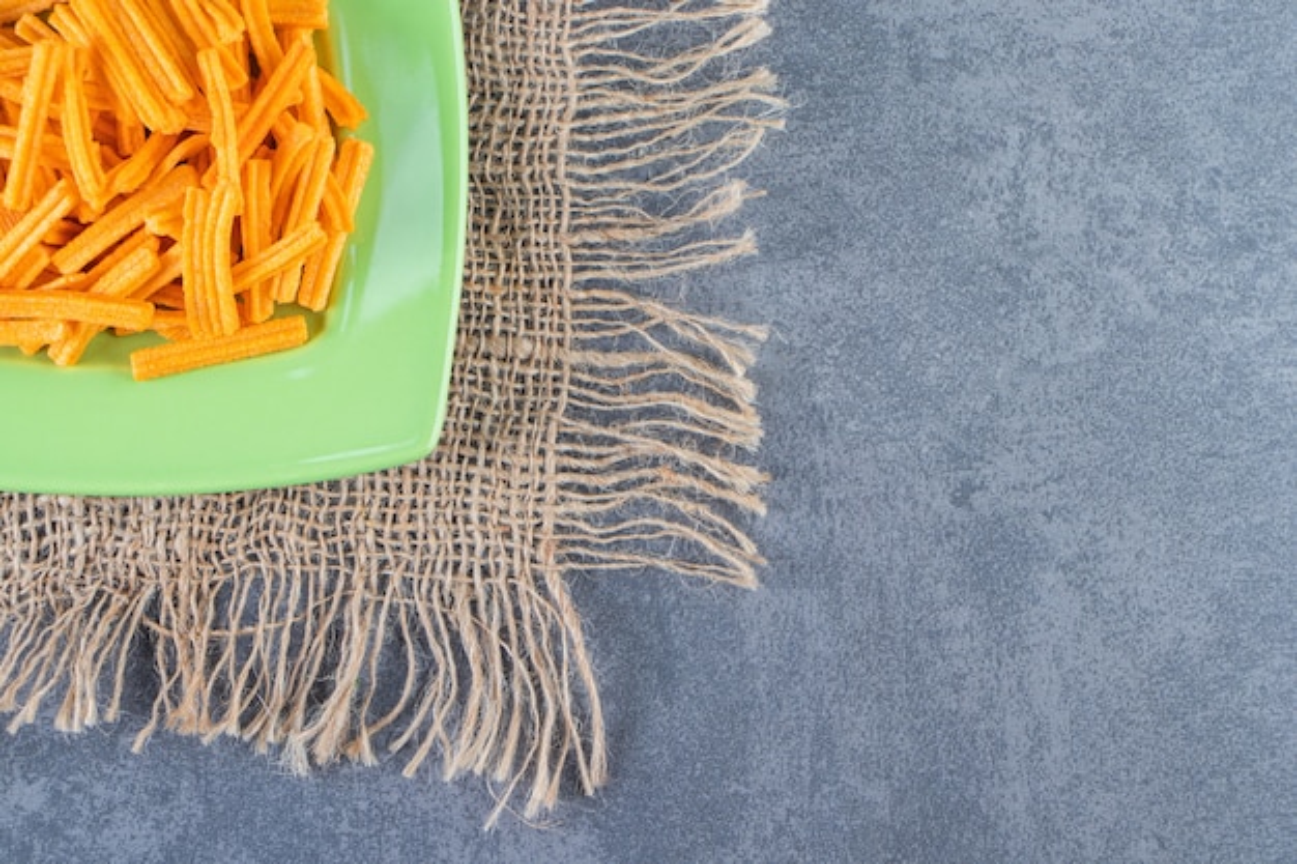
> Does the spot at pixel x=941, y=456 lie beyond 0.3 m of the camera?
yes
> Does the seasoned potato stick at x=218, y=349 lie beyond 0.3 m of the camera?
yes
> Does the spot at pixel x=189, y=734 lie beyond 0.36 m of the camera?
yes
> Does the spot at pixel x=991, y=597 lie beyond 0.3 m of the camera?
yes
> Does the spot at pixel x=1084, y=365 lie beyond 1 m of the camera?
no
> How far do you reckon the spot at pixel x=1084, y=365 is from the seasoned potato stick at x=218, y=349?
0.262 m
